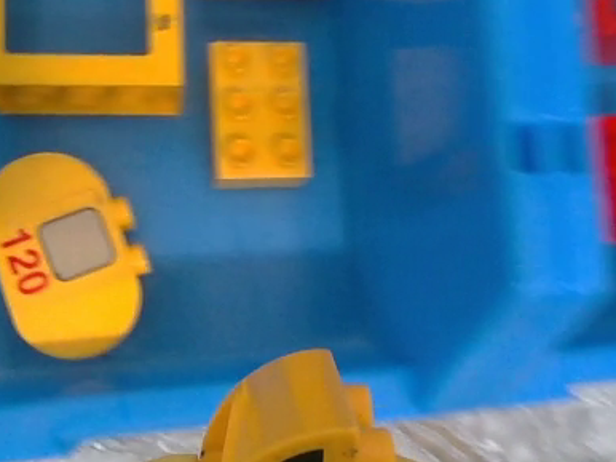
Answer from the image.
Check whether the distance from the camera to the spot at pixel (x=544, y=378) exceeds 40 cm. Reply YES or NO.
NO
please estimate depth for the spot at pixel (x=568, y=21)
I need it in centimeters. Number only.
14.2
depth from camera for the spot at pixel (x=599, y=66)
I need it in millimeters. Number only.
271
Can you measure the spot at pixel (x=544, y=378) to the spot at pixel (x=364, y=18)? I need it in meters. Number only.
0.129
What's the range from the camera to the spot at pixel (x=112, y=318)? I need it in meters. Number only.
0.185
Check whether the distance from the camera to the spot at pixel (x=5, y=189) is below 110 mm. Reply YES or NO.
NO
